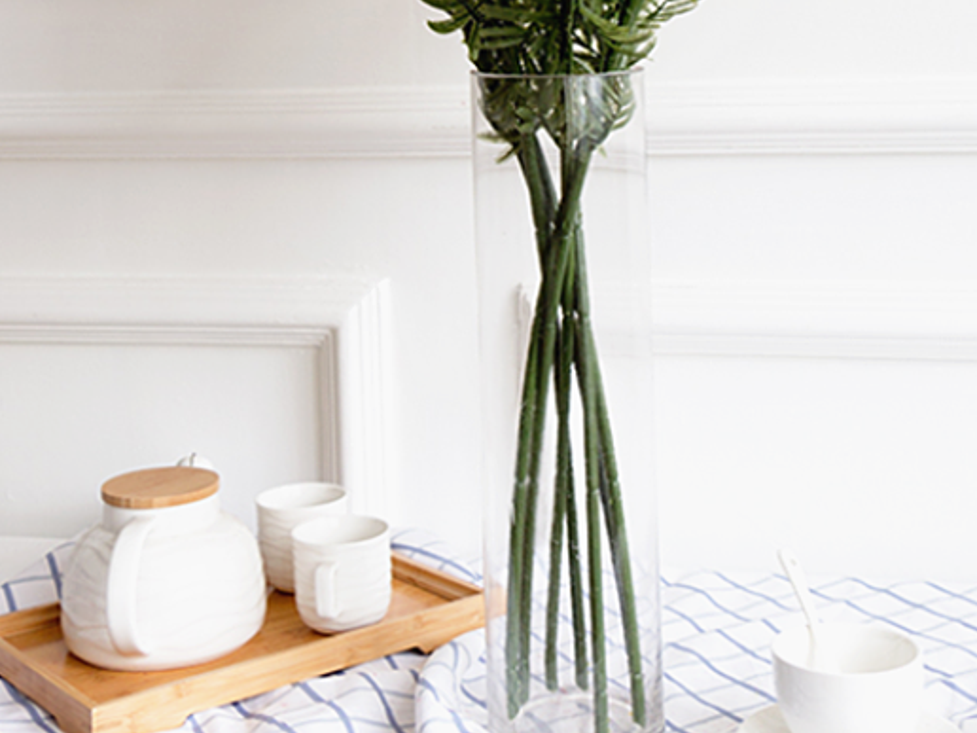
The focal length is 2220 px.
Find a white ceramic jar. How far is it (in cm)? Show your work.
Position in the image: (161, 576)
Endpoints: (99, 665), (218, 478)
Size in the image = √((218 - 99)² + (665 - 478)²) = 222 px
Real size ≈ 13.7 cm
Depth = focal length · real size / size in the image = 2220 · 13.7 / 222 = 137.0 cm
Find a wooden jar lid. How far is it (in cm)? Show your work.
Position in the image: (161, 487)
Endpoints: (103, 493), (218, 480)
Size in the image = √((218 - 103)² + (493 - 480)²) = 116 px
Real size ≈ 7.3 cm
Depth = focal length · real size / size in the image = 2220 · 7.3 / 116 = 139.7 cm
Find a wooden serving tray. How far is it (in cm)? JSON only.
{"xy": [224, 677], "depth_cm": 137.0}
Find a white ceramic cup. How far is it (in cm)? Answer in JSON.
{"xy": [851, 696], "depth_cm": 122.3}
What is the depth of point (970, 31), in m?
1.59
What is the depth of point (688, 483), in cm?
165.3
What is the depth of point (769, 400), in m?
1.64
